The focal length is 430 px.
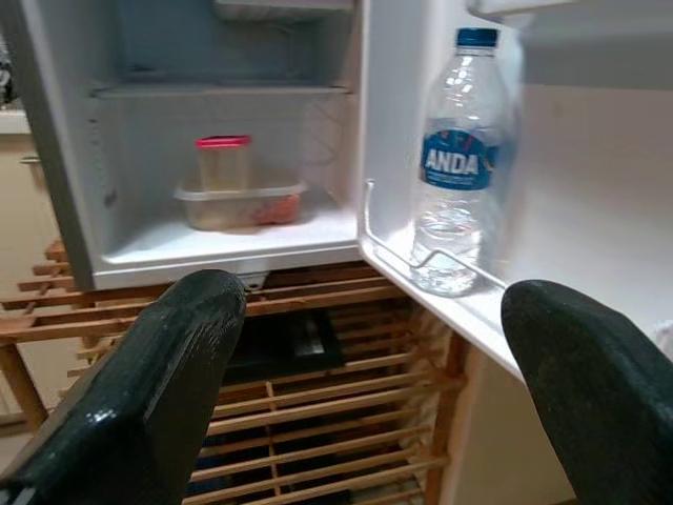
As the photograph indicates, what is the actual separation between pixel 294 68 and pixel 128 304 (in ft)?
1.74

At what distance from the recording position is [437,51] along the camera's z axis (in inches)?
15.59

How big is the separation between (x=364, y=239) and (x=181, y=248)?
0.25 meters

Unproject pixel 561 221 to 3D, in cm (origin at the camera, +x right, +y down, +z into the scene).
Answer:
(16.2, -2.3, 31.0)

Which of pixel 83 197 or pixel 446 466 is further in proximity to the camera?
pixel 446 466

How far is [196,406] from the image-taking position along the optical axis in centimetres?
7.2

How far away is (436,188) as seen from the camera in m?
0.33

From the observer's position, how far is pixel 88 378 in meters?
0.06

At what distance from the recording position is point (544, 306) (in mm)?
83

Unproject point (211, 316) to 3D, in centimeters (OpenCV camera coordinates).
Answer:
(-2.3, 1.2, 7.8)

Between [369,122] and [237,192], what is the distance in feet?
0.78

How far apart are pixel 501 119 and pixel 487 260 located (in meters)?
0.12

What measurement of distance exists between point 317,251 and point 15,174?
2.215ft

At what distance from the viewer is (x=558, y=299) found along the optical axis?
8.2 centimetres

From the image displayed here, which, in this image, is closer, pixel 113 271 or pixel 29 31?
pixel 29 31

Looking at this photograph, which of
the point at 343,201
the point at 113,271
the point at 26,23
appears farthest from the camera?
the point at 343,201

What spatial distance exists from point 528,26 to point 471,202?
0.420 ft

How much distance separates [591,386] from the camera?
70mm

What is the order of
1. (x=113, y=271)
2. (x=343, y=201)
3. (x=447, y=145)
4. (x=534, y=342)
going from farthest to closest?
(x=343, y=201) → (x=113, y=271) → (x=447, y=145) → (x=534, y=342)

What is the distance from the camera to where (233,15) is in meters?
0.62

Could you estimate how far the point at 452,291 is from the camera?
36.2cm

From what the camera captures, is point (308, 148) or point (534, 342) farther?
point (308, 148)

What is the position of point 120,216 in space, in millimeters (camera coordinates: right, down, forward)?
(-300, -50, 582)
